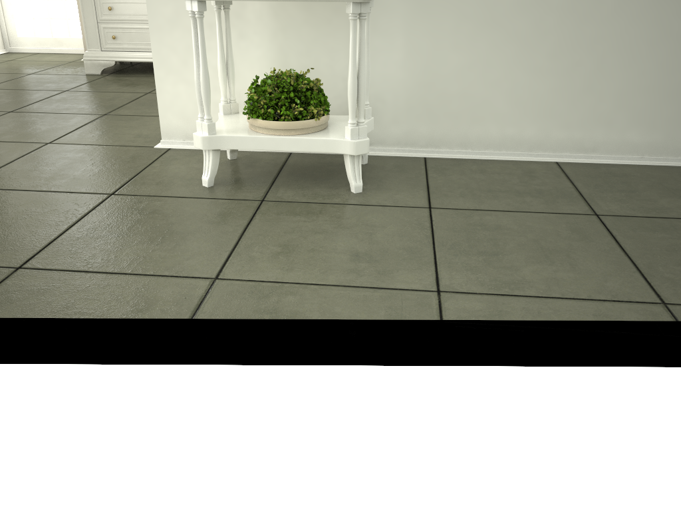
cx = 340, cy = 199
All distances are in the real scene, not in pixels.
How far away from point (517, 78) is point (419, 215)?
0.90 meters

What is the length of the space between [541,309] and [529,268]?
0.72 ft

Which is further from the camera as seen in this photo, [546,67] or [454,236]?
[546,67]

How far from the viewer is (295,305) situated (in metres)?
1.52

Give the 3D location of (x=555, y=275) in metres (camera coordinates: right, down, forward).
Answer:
(0.61, 0.21, 1.67)

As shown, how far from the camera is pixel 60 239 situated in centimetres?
187

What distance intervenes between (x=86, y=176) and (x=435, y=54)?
5.10 feet

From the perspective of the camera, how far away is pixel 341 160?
104 inches

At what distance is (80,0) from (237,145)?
3.00 metres

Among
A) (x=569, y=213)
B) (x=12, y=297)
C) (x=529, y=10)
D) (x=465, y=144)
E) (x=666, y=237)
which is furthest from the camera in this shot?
(x=465, y=144)

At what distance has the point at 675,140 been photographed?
2.57m

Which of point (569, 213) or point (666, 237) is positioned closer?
point (666, 237)

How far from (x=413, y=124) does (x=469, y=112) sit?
0.25 meters

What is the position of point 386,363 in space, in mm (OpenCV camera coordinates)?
(113, 406, 1456)

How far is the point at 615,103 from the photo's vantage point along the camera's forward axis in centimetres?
253

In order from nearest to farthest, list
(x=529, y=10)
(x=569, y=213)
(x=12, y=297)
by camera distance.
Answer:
1. (x=12, y=297)
2. (x=569, y=213)
3. (x=529, y=10)

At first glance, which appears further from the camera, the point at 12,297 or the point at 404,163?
the point at 404,163

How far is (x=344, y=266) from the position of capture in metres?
1.71

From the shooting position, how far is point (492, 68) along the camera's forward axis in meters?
2.53

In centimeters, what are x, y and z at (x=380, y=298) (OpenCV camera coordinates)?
(10, 26, 155)

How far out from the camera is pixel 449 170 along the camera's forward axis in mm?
2515

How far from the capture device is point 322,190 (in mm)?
2282

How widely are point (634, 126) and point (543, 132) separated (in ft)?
1.27
